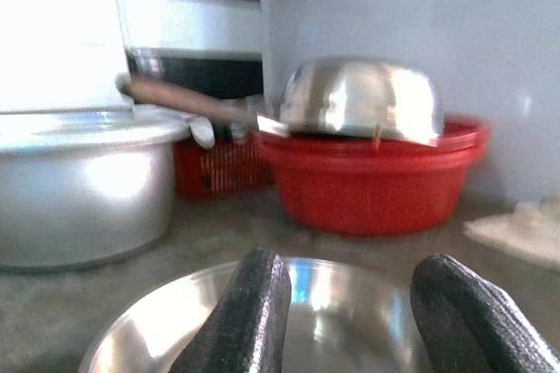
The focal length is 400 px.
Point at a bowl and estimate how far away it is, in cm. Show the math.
Position in the image: (406, 104)
Edge pixels: (284, 91), (440, 105)
Apparent span = sqrt((440 - 284)**2 + (105 - 91)**2) = 157 px
Physical span ~ 17.4 cm
Distance = focal length * physical span / apparent span = 400 * 17.4 / 157 = 44.3 cm
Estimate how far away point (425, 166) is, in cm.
37.9
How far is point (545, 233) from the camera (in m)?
0.425
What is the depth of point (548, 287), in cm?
33.1
